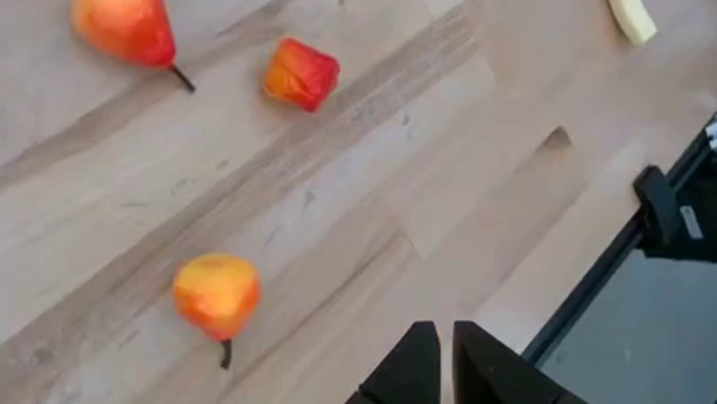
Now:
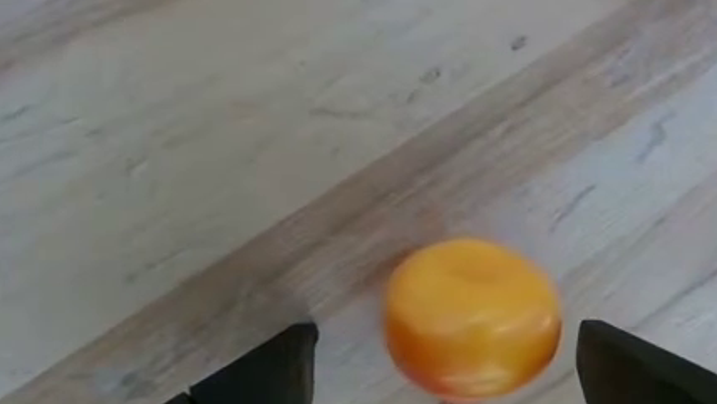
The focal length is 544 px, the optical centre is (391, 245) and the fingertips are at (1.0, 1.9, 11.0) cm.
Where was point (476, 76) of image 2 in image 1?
[205, 180]
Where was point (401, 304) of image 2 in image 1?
[180, 286]
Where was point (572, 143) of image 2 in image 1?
[263, 205]
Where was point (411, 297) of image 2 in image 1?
[185, 279]
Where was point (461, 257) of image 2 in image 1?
[208, 261]
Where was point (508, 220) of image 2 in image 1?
[238, 246]
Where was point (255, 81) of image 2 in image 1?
[91, 195]
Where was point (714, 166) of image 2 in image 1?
[346, 207]
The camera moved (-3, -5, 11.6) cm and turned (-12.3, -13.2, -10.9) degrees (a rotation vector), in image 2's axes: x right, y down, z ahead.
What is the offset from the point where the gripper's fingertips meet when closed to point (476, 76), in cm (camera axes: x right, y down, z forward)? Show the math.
In image 1: (205, 180)
Lens distortion: small
Corrected for the turn = (205, 180) rotated by (12.3, 13.2, 10.9) degrees = (357, 40)
Shift in x = 357 − 476 = -119 px
Pixels from centre = 357 − 391 = -34 px
Depth = (focal length × move right − pixels from centre × move ahead) / shift = (544 × (-3) − (-34) × 11.6) / (-119) = (-1632 − (-394.4)) / (-119) = -1237.6 / (-119) = 10.4 cm
Right of the camera = (x − centre x) × depth / focal length = (476 − 391) × 10.4 / 544 = 1.6 cm
Down from the camera = (y − centre y) × depth / focal length = (76 − 245) × 10.4 / 544 = -3.2 cm
Offset = (right, down, depth) − fingertips = (1.6, -3.2, 10.4) − (1.0, 1.9, 11.0) = (0.6, -5.1, -0.6) cm
If I closed now, would that point be between the fingertips? no
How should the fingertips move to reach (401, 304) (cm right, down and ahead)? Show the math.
In image 1: (180, 286)
Lens distortion: small
Corrected for the turn = (180, 286) rotated by (12.3, 13.2, 10.9) degrees = (320, 142)
Shift in y = 142 − 304 = -162 px
Pixels from centre = 142 − 245 = -103 px
Depth = (focal length × move down − pixels from centre × move ahead) / shift = (544 × (-5) − (-103) × 11.6) / (-162) = (-2720 − (-1194.8)) / (-162) = -1525.2 / (-162) = 9.4 cm
Right of the camera = (x − centre x) × depth / focal length = (401 − 391) × 9.4 / 544 = 0.2 cm
Down from the camera = (y − centre y) × depth / focal length = (304 − 245) × 9.4 / 544 = 1.0 cm
Offset = (right, down, depth) − fingertips = (0.2, 1.0, 9.4) − (1.0, 1.9, 11.0) = (-0.8, -0.9, -1.6) cm
If I closed now, would that point be between the fingertips? maybe
